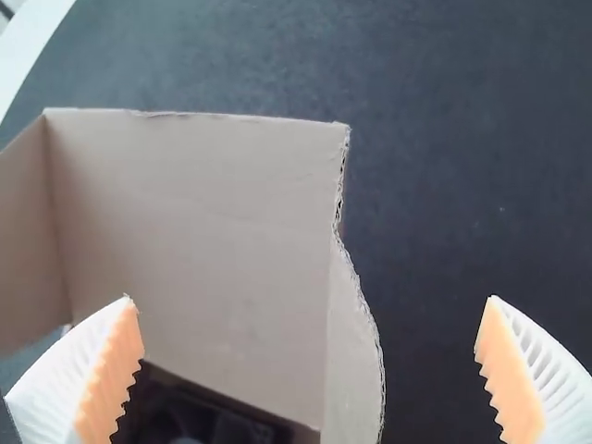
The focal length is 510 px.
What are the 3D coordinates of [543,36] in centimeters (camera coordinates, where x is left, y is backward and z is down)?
(-19.5, -34.0, -15.9)

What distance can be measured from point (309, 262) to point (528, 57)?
276mm

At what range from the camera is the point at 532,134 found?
1.031 feet

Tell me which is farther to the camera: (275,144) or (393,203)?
(393,203)

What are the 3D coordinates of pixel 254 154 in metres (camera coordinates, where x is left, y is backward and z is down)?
(0.017, -0.177, -0.028)

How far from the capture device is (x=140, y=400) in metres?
0.309

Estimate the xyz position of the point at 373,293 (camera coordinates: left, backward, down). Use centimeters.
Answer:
(-4.3, -31.2, 3.8)

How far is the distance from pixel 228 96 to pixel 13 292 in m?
0.264

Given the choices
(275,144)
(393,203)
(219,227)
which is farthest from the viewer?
(393,203)

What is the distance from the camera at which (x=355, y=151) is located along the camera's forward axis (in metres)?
0.355

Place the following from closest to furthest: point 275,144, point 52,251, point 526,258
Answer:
point 275,144
point 52,251
point 526,258

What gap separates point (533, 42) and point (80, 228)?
34.8 cm

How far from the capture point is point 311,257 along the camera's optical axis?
0.585 ft

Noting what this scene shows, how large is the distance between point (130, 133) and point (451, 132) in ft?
0.733

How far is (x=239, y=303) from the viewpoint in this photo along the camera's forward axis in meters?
0.200

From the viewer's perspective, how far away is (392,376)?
11.35 inches

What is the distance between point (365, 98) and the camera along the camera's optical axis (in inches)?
14.57

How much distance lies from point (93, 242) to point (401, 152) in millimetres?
212

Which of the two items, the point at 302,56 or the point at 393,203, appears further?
the point at 302,56

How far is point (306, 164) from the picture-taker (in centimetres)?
16.8

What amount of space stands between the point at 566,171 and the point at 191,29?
0.382 m

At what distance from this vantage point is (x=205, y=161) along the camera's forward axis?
0.617ft
